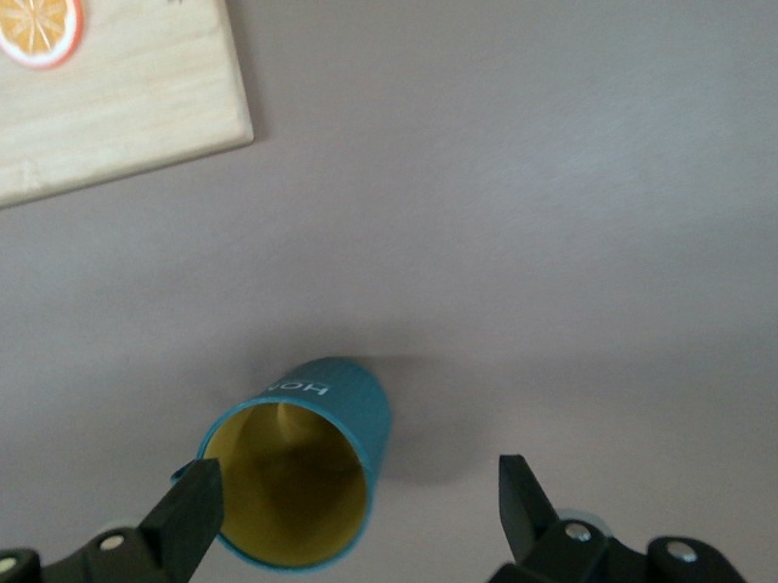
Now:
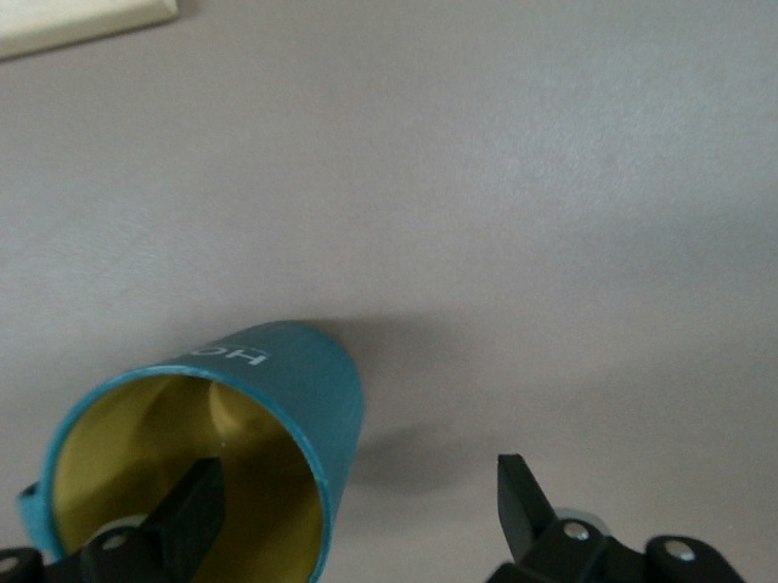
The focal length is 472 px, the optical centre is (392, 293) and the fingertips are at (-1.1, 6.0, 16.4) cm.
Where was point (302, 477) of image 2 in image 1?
[350, 471]
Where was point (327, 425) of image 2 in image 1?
[369, 432]
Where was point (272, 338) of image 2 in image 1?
[328, 374]
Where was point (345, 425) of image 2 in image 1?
[380, 432]
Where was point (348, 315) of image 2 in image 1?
[378, 351]
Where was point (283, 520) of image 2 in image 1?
[336, 500]
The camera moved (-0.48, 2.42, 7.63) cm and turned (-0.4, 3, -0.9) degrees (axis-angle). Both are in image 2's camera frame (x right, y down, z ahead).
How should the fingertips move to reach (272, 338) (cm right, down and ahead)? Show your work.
Same point in image 1: (328, 374)
Lens distortion: small
With the camera's turn undone = (328, 374) rotated by (0.4, -3, 0.9) degrees = (301, 370)
Parallax in y = 370 − 338 = 32 px
Pixels from centre = 370 − 293 = 77 px
Depth = (focal length × move down − pixels from centre × move ahead) ÷ parallax = (472 × 2.42 − 77 × 7.63) ÷ 32 = (1142.24 − 587.51) ÷ 32 = 554.73 ÷ 32 = 17.3 cm
Right of the camera = (x − centre x) × depth ÷ focal length = (272 − 392) × 17.3 ÷ 472 = -4.4 cm
Down from the camera = (y − centre y) × depth ÷ focal length = (338 − 293) × 17.3 ÷ 472 = 1.6 cm
From the fingertips = (right, down, depth) − fingertips = (-4.4, 1.6, 17.3) − (-1.1, 6.0, 16.4) = (-3.3, -4.4, 0.9) cm
Between the fingers? no
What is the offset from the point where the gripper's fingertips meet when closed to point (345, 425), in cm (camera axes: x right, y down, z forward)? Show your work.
Same point in image 1: (380, 432)
Lens distortion: small
With the camera's turn undone = (380, 432) rotated by (0.4, -3, 0.9) degrees = (353, 428)
Parallax in x = 353 − 345 = 8 px, too small to triangulate
Estimated depth ≈ 16.1 cm
Right of the camera = (x − centre x) × depth ÷ focal length = (345 − 392) × 16.1 ÷ 472 = -1.6 cm
Down from the camera = (y − centre y) × depth ÷ focal length = (425 − 293) × 16.1 ÷ 472 = 4.5 cm
From the fingertips = (right, down, depth) − fingertips = (-1.6, 4.5, 16.1) − (-1.1, 6.0, 16.4) = (-0.5, -1.5, -0.3) cm
Between the fingers? maybe
